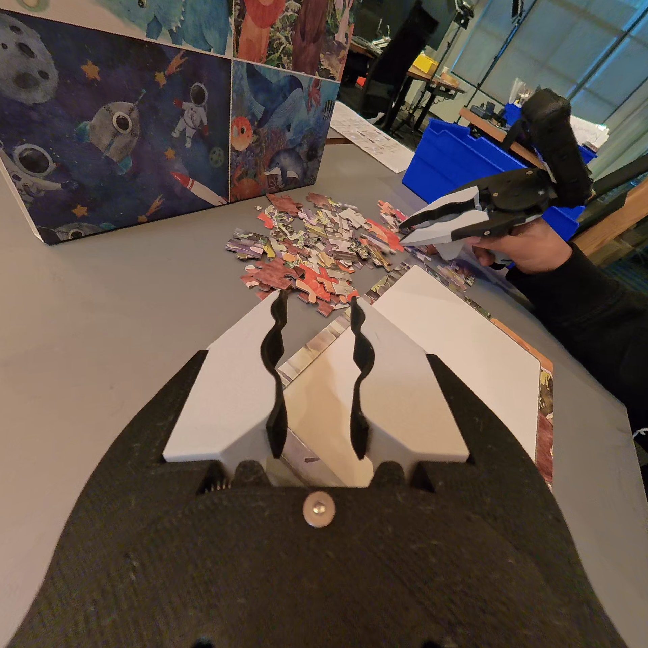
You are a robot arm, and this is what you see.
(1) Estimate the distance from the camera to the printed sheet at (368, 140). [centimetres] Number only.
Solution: 60.3
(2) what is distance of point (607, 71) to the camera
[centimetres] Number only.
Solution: 414.3
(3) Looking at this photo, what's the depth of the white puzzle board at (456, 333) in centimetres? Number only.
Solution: 29.2
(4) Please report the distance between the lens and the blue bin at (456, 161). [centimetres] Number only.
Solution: 44.3
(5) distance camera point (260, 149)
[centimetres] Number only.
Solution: 27.1
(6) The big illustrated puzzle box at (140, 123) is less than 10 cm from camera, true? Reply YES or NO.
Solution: NO.
